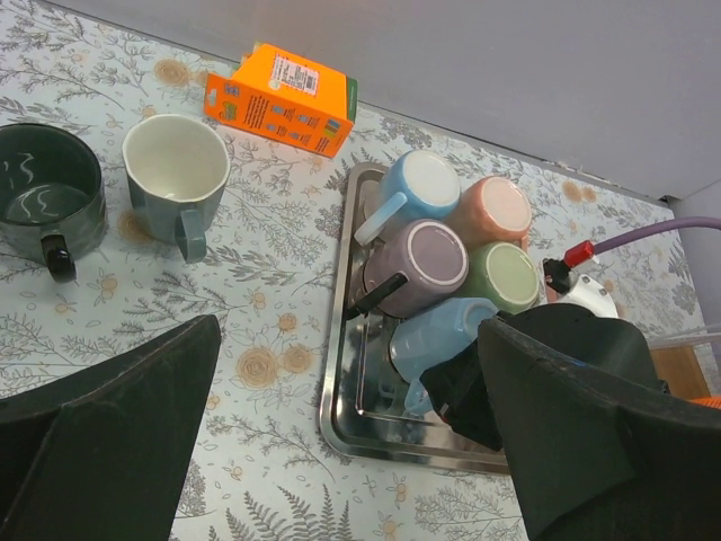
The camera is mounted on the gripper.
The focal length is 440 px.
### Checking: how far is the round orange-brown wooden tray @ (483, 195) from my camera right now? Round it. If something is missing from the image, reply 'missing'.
missing

### What distance separates the orange box from the camera? Round it. If something is missing from the image, reply 'missing'.
The depth is 0.47m.

### Point to the tray. If something is missing from the image, reply 'missing'.
(339, 371)

